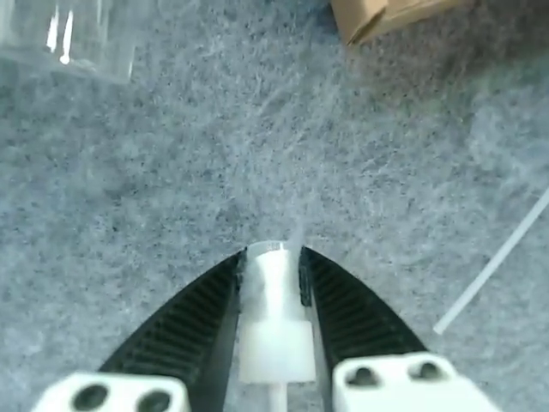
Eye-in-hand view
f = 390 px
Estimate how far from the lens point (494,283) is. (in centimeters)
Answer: It's roughly 15.1 centimeters from the lens.
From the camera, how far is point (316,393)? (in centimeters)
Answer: 16.7 centimeters or so.
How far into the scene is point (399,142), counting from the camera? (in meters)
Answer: It's roughly 0.139 meters from the lens.
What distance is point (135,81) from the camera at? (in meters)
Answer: Its depth is about 0.137 meters.
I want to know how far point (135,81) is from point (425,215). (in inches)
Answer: Roughly 4.6 inches.
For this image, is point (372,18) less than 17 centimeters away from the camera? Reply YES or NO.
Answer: YES
